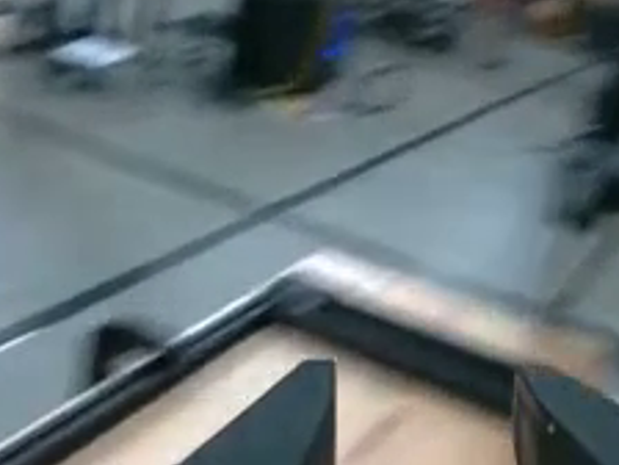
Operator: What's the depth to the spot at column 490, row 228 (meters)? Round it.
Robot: 3.5
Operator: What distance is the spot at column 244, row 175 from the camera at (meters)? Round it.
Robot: 3.6
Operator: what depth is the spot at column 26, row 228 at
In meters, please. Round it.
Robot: 2.8
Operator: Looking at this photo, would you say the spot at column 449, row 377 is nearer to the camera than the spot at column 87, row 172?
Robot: Yes.
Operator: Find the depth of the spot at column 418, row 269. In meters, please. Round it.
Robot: 3.0
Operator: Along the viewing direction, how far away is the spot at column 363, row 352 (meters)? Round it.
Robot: 0.8
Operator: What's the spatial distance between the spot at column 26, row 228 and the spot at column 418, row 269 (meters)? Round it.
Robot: 1.3
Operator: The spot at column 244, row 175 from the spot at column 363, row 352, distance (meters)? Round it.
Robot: 2.9
